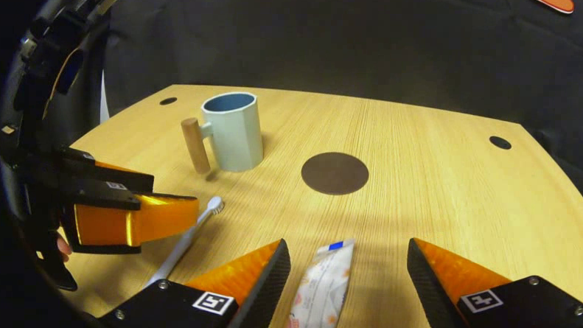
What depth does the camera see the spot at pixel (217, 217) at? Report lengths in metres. 0.253 m
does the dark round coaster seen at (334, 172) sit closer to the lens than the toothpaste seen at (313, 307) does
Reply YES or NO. NO
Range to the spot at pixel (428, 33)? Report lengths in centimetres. 31.9 cm
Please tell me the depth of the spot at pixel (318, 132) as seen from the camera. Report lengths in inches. 15.0 in
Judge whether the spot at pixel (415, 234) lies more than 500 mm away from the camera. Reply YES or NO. NO
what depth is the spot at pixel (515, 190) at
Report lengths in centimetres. 22.3 cm
